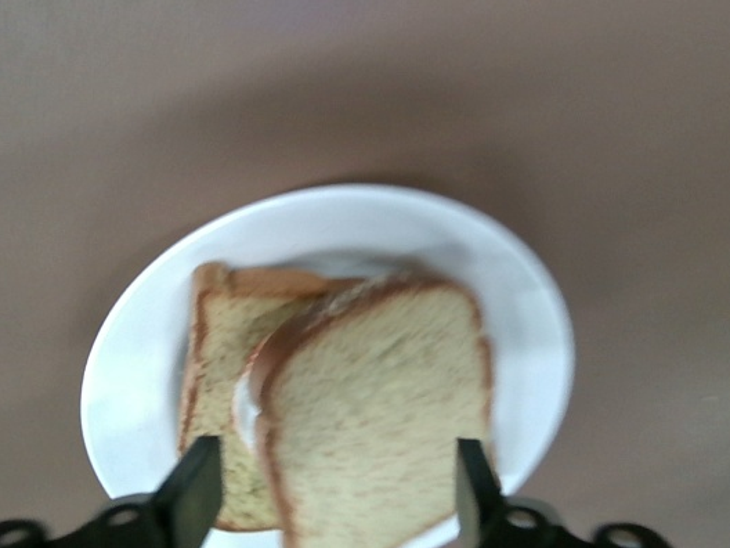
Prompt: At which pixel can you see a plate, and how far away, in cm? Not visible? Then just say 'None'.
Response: (154, 334), 22 cm

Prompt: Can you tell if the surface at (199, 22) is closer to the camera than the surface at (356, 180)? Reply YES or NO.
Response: YES.

